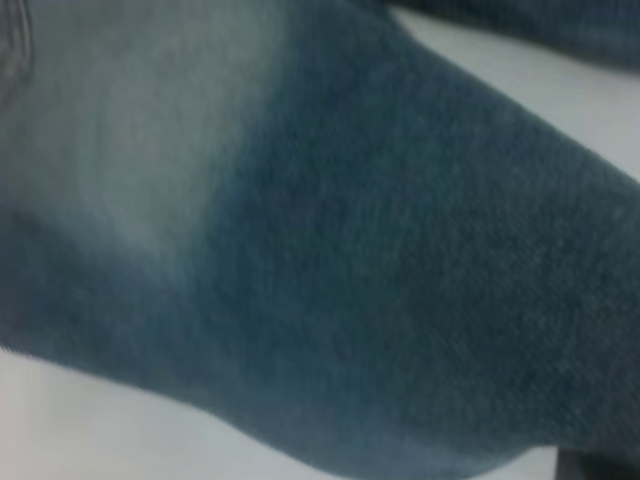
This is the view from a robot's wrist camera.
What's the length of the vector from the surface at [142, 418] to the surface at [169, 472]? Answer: 2.2 centimetres
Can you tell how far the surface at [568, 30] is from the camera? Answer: 26.8 centimetres
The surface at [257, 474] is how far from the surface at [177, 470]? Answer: 2.9 centimetres
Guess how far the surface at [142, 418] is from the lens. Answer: 28.6 centimetres
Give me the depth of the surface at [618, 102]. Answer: 26.8 centimetres
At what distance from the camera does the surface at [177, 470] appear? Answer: 27.9 centimetres
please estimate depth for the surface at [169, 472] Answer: 27.9 centimetres
